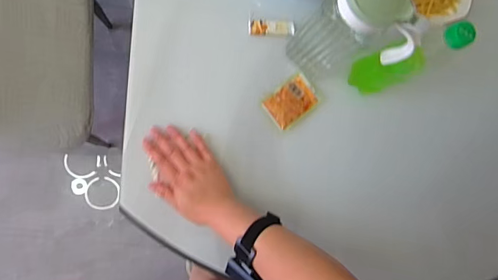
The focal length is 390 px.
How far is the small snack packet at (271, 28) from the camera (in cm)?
66.5
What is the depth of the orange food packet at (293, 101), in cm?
66.8
